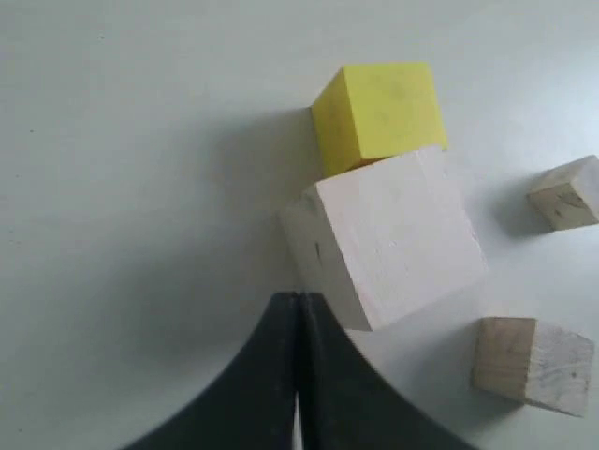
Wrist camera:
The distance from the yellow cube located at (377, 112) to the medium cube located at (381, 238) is eight centimetres.
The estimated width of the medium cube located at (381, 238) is ten centimetres.
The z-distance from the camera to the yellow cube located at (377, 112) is twenty-seven centimetres.
